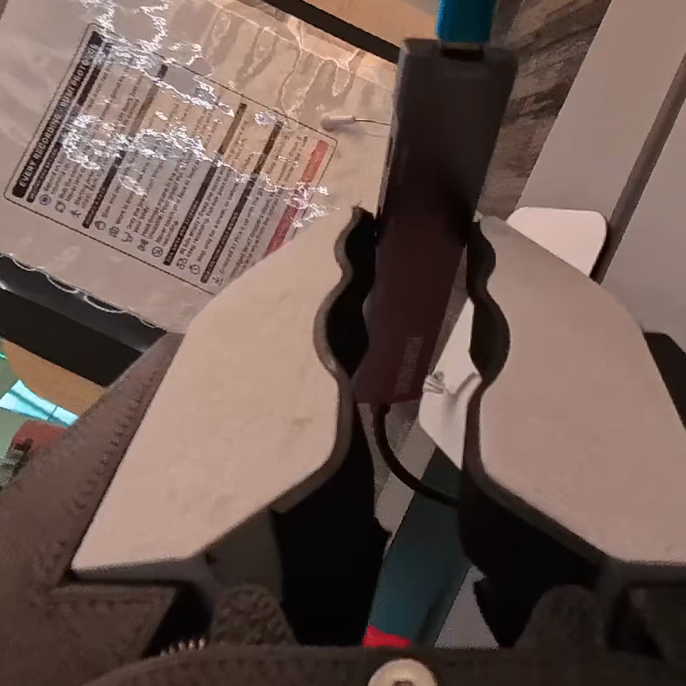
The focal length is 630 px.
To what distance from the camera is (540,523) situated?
6.8cm

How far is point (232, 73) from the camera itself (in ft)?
1.334

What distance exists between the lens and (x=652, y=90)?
1.448 ft

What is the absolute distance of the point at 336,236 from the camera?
11.5 cm

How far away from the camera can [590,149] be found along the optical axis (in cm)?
49.4

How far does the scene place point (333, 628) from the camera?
1.273 feet

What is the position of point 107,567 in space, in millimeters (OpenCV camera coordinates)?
(-23, 22, 71)

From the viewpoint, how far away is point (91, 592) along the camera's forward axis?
0.227ft

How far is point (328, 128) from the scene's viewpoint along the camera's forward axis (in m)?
0.402

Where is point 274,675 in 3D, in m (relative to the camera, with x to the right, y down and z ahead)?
(-0.005, 0.026, 0.057)

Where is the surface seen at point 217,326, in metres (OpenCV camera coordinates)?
(-0.018, -0.004, 0.099)

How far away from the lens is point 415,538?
0.538 m
